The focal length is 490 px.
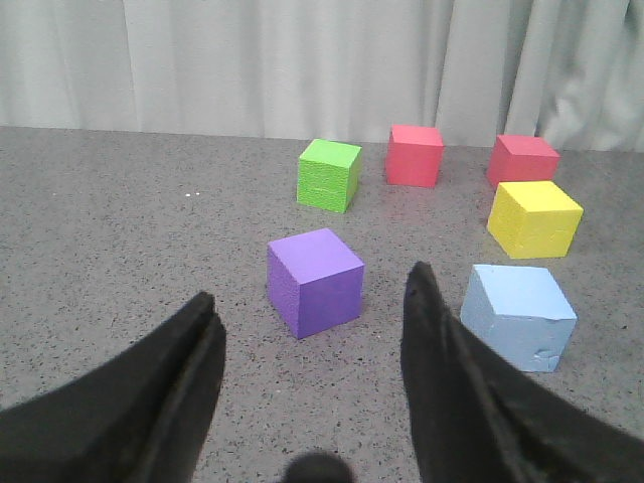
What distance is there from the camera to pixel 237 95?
717 mm

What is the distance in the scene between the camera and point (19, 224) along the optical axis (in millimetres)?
517

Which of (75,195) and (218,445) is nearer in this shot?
(218,445)

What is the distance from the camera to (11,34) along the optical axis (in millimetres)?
667

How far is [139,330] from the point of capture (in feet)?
1.320

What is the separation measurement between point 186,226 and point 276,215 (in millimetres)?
99

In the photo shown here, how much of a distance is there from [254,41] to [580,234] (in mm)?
482

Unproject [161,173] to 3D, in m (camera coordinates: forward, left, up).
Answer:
(0.629, 0.205, 0.058)

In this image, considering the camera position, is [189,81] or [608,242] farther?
[189,81]

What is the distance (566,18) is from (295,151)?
1.377 feet

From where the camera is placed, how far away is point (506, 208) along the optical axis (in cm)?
52.2

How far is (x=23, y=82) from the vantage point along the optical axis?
2.291ft

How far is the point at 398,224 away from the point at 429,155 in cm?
11.1

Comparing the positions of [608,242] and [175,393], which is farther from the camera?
[608,242]

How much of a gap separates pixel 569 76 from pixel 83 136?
27.97 inches

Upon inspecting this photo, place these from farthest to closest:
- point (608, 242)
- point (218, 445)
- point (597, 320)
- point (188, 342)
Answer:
point (608, 242) → point (597, 320) → point (218, 445) → point (188, 342)

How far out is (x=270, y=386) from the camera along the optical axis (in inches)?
14.30

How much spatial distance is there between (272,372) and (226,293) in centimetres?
10.0

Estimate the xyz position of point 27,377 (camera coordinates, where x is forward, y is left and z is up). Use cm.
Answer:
(35.8, 21.2, -11.4)

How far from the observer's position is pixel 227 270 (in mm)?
474

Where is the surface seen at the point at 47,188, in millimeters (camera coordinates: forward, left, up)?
(581, 321, 36)

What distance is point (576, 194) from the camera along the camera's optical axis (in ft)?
2.141

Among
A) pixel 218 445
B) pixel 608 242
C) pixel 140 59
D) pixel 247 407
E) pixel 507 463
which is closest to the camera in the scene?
pixel 507 463
